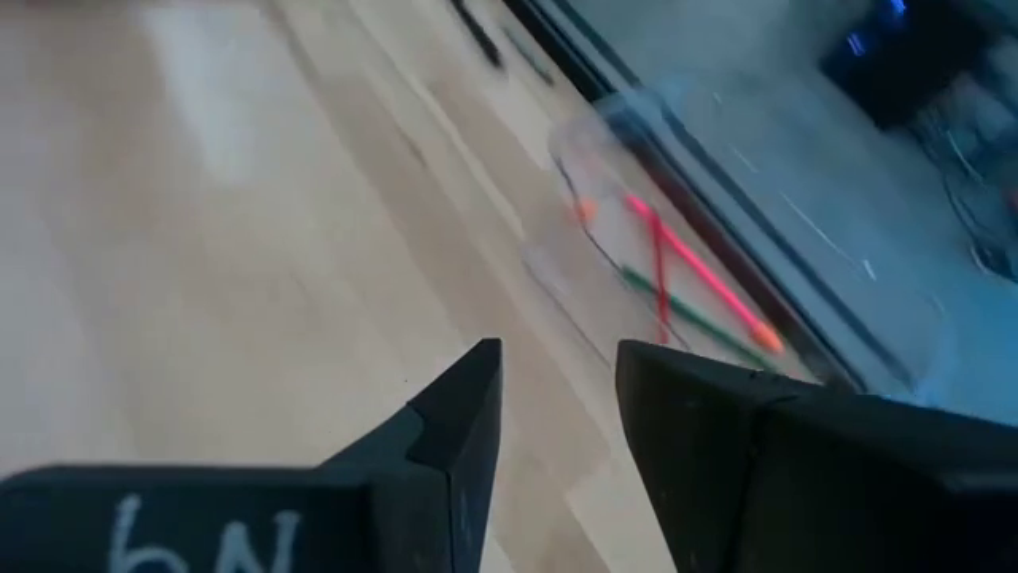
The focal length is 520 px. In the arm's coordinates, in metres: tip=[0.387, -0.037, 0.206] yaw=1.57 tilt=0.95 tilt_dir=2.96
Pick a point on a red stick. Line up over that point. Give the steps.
Red stick: at (761, 333)
Going straight down, the gripper lands at: (435, 523)
Gap right in the image ≈ 0.249 m
Gap up in the image ≈ 0.148 m
Image right, in the arm's axes = (cos(yaw), sin(yaw)) = (cos(1.57), sin(1.57)) = (0.001, 1.000)
Image up, in the arm's axes = (-sin(yaw), cos(yaw)) = (-1.000, 0.001)
Move = gap right * image right + gap up * image up = 0.249 * (0.001, 1.000) + 0.148 * (-1.000, 0.001) = (-0.148, 0.249) m
New position = tip + move = (0.387, -0.037) + (-0.148, 0.249) = (0.239, 0.212) m
Distance to move = sqrt((-0.148)^2 + 0.249^2) = 0.290 m
Already lined up (within 0.02 m)? 0.290 >= 0.02, so no
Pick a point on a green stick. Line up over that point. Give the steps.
Green stick: at (638, 280)
Going straight down, the gripper lands at: (435, 523)
Gap right in the image ≈ 0.146 m
Gap up in the image ≈ 0.181 m
Image right, in the arm's axes = (cos(yaw), sin(yaw)) = (cos(1.57), sin(1.57)) = (0.001, 1.000)
Image up, in the arm's axes = (-sin(yaw), cos(yaw)) = (-1.000, 0.001)
Move = gap right * image right + gap up * image up = 0.146 * (0.001, 1.000) + 0.181 * (-1.000, 0.001) = (-0.181, 0.146) m
New position = tip + move = (0.387, -0.037) + (-0.181, 0.146) = (0.206, 0.109) m
Distance to move = sqrt((-0.181)^2 + 0.146^2) = 0.233 m
Already lined up (within 0.02 m)? 0.233 >= 0.02, so no
